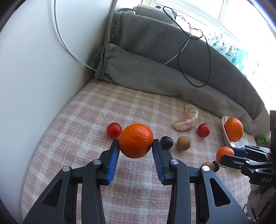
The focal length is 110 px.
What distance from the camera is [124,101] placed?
0.233m

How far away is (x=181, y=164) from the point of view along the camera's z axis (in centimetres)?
7.5

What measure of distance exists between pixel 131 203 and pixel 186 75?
0.332m

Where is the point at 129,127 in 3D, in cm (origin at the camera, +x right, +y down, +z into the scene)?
(-0.7, 1.3, 11.1)

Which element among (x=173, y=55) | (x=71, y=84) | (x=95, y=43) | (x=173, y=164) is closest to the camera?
(x=173, y=164)

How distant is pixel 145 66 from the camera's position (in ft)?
0.878

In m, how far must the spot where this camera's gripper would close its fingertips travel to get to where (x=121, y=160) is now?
0.039

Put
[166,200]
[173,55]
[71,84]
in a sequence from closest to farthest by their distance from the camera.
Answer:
[166,200]
[71,84]
[173,55]

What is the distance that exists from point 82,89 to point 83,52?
0.092 metres

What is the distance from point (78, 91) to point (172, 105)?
0.242 metres

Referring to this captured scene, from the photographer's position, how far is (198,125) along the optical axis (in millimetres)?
243

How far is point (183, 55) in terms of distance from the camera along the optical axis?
0.254m

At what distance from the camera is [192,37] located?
0.205 m

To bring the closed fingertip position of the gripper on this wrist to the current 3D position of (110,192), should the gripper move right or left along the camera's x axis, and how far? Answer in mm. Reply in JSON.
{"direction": "left", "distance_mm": 32}

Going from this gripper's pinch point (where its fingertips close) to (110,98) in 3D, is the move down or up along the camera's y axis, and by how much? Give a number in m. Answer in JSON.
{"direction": "up", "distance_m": 0.071}

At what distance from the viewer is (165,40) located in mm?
237

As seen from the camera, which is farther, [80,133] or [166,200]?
[80,133]

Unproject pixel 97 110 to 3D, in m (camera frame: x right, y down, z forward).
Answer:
(-0.074, -0.007, 0.196)

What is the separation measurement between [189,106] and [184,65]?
5.06 inches

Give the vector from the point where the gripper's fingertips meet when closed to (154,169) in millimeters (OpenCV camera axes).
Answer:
(29, 48, 13)

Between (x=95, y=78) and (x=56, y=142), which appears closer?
(x=56, y=142)

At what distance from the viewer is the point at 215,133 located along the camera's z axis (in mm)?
239

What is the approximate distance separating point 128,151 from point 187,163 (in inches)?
5.07

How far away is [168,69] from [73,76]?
0.804ft

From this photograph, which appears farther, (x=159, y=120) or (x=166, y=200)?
(x=159, y=120)

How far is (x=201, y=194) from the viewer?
0.156 feet

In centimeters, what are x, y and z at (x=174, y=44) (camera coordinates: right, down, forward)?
(11.2, -20.0, 23.8)
